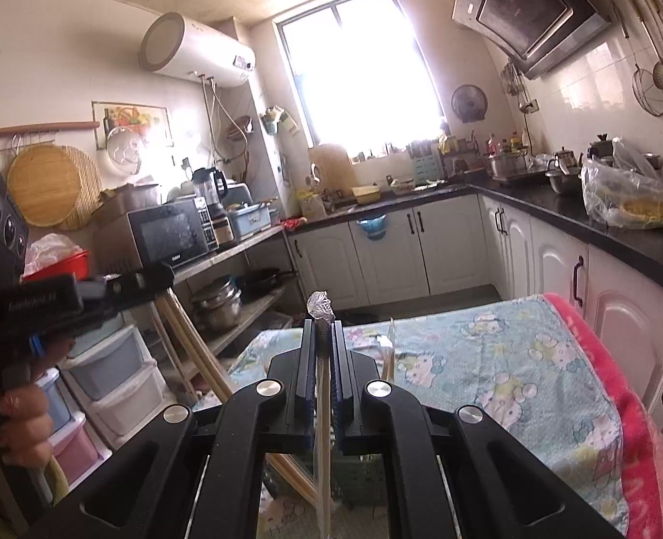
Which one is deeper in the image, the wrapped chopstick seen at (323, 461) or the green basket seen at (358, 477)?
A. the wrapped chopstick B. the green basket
B
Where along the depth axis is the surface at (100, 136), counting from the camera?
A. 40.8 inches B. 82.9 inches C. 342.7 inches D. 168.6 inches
A
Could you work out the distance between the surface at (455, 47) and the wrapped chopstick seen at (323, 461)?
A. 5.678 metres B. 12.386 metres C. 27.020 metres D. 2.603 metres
D
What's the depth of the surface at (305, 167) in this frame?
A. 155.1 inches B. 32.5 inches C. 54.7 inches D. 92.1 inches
D
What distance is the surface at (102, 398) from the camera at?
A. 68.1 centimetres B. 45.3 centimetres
A
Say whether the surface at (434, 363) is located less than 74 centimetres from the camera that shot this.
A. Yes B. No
A
